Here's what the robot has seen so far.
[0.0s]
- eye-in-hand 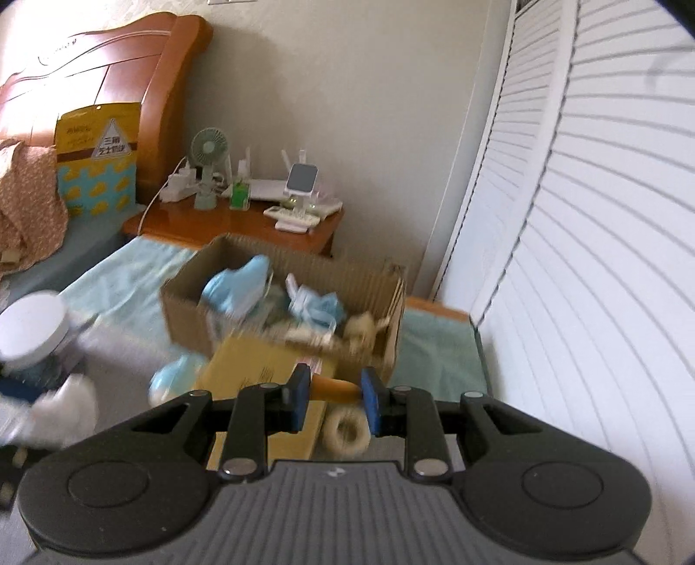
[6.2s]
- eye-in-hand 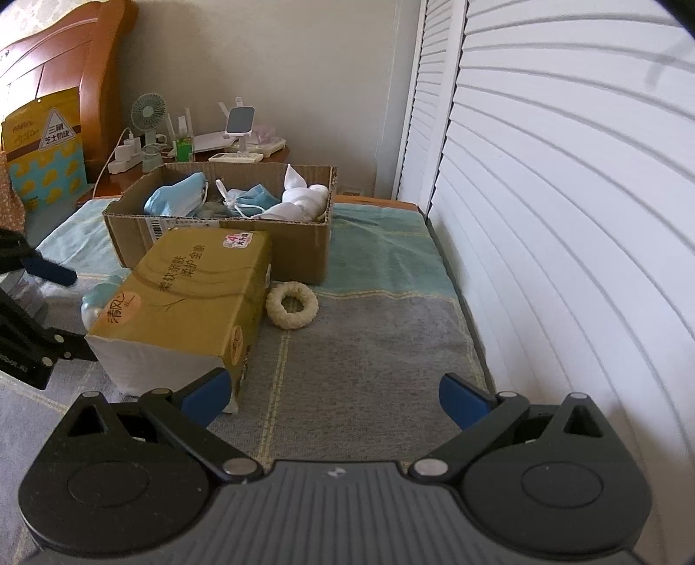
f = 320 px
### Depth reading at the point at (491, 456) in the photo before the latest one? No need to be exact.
approximately 57 mm

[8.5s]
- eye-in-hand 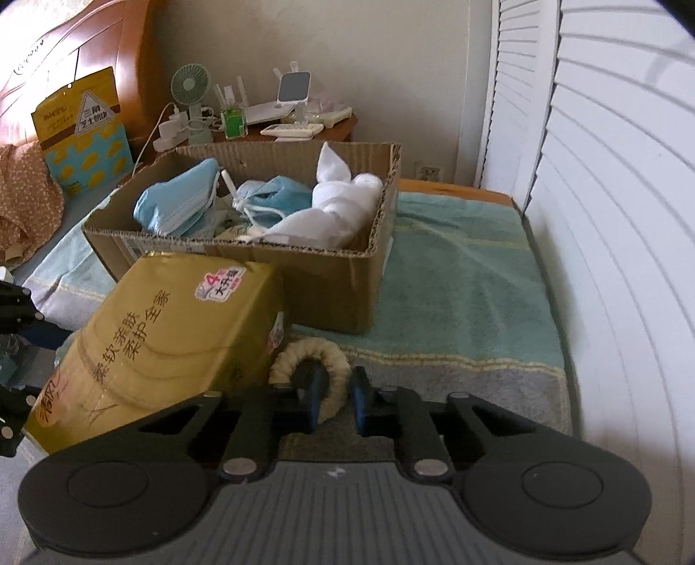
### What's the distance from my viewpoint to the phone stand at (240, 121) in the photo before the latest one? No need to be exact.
approximately 663 mm

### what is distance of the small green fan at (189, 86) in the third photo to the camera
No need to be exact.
approximately 570 mm

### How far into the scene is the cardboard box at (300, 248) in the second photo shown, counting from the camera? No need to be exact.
approximately 267 mm

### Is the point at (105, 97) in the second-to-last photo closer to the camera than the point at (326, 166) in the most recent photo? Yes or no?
no

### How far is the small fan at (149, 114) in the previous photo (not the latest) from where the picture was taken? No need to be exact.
approximately 621 mm

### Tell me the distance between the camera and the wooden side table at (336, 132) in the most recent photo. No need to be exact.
approximately 649 mm

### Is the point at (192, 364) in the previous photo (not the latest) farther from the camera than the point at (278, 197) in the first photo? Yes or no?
no

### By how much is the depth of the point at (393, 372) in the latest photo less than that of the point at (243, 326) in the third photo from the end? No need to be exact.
93 mm

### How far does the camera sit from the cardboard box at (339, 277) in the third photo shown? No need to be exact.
approximately 158 mm

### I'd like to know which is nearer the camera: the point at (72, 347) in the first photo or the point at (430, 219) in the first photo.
the point at (72, 347) in the first photo

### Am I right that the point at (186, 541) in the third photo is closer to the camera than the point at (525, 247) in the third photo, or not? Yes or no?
yes

